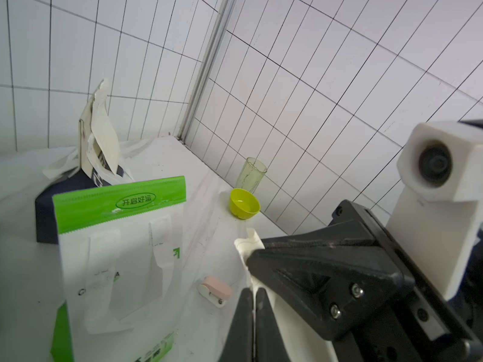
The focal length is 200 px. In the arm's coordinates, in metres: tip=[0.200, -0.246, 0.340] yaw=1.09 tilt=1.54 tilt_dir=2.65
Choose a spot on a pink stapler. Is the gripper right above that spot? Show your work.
Pink stapler: pixel (214, 289)
Going straight down, the gripper lands: below the image
Offset right in the image ≈ 0.076 m
Offset up in the image ≈ 0.212 m
Image right, in the arm's axes = (cos(yaw), sin(yaw)) = (cos(1.09), sin(1.09)) = (0.462, 0.887)
Image up, in the arm's axes = (-sin(yaw), cos(yaw)) = (-0.887, 0.462)
Move = offset right · image right + offset up · image up = 0.076 · (0.462, 0.887) + 0.212 · (-0.887, 0.462) = (-0.153, 0.165) m
Goal = tip + move = (0.200, -0.246) + (-0.153, 0.165) = (0.047, -0.081) m
Length of the move = √((-0.153)² + 0.165²) = 0.225 m
Lined up (within 0.02 m)? 0.225 ≥ 0.02, so no
